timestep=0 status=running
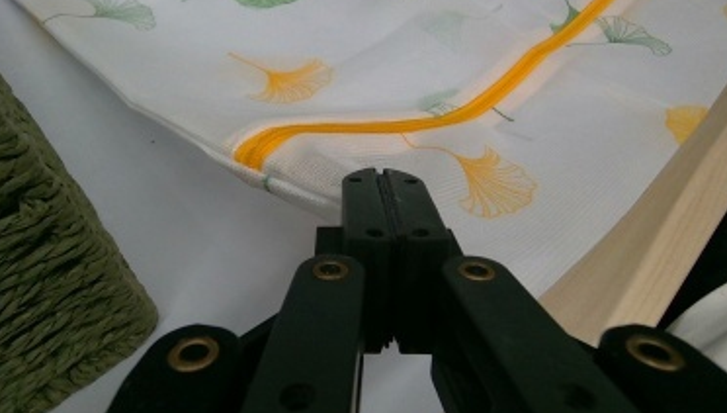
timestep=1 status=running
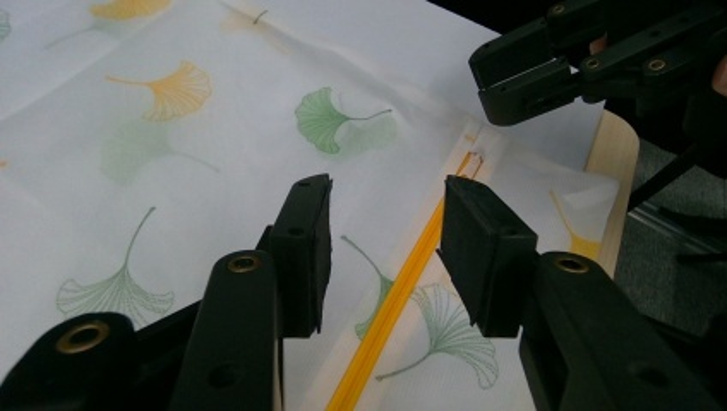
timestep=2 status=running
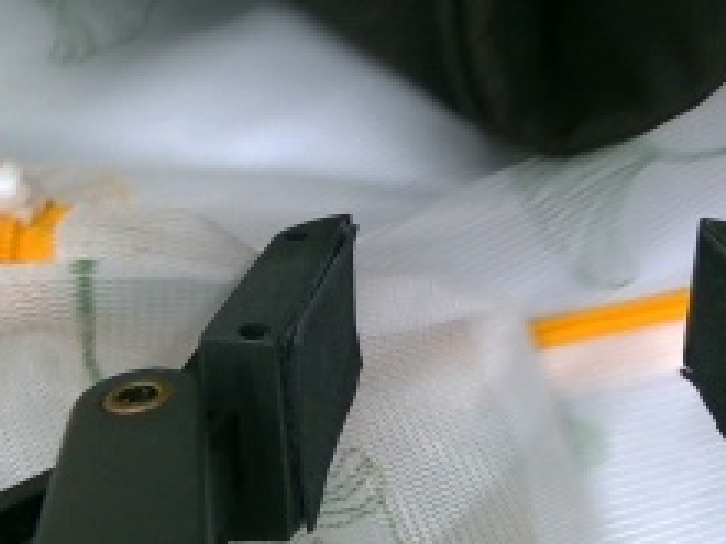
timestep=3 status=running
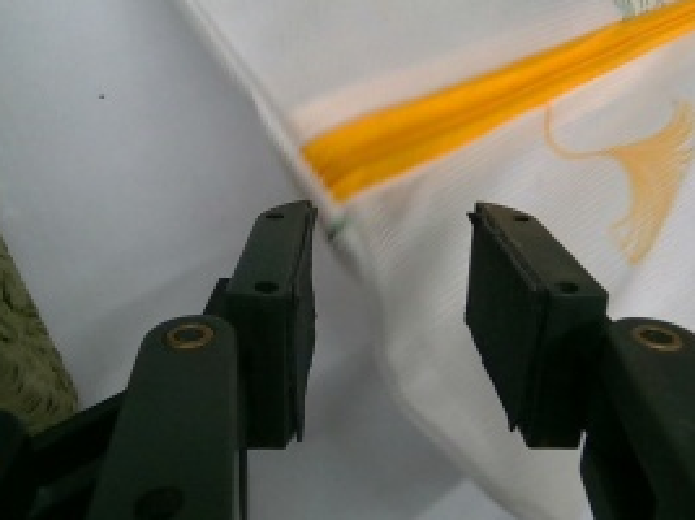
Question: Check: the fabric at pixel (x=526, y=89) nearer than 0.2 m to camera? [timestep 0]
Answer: no

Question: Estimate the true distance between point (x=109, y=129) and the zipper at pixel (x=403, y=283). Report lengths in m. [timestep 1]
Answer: 0.187 m

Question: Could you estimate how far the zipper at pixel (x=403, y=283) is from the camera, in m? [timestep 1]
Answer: 0.190 m

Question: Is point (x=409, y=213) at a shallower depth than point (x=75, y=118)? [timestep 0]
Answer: yes

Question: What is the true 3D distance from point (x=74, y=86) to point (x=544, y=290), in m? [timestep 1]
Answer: 0.272 m

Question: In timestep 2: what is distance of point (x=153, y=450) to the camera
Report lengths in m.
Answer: 0.071 m

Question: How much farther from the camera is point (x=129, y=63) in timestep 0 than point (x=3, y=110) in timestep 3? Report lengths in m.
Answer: 0.070 m

